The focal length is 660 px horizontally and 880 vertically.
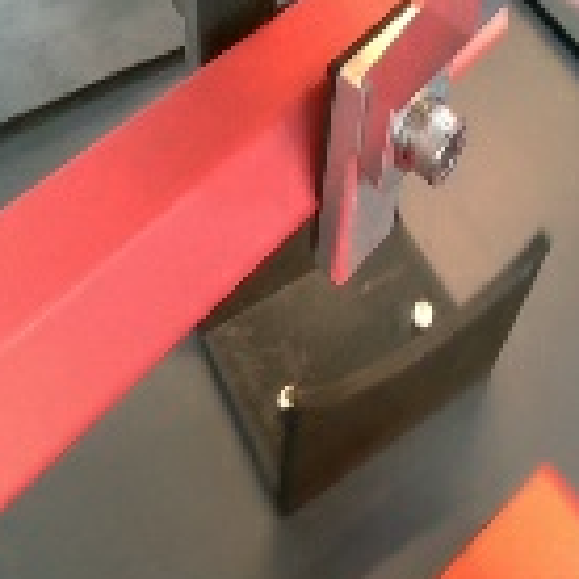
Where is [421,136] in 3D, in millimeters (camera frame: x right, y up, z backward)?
(23, 20, -116)

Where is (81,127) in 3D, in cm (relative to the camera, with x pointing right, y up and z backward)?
(-12.3, 7.1, -38.0)

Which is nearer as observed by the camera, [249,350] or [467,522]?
[467,522]

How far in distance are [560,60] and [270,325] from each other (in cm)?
25.3

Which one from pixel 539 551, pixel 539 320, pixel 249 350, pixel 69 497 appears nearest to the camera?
pixel 539 551

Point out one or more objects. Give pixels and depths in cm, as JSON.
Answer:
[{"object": "fixture", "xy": [354, 388], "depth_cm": 24.6}]

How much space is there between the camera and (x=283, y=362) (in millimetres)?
311

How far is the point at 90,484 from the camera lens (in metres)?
0.28

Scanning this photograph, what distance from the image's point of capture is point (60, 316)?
10.0cm

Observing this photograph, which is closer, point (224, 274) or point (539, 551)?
point (224, 274)

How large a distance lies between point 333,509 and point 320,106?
183mm

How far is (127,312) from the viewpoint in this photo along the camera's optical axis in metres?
0.11

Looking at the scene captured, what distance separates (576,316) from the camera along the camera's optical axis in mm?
348

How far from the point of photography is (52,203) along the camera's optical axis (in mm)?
110

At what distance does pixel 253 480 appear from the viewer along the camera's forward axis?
29.1 cm

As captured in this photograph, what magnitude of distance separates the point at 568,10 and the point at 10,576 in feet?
1.38

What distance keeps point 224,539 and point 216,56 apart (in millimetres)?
176

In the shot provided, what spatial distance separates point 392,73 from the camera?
11.7 centimetres
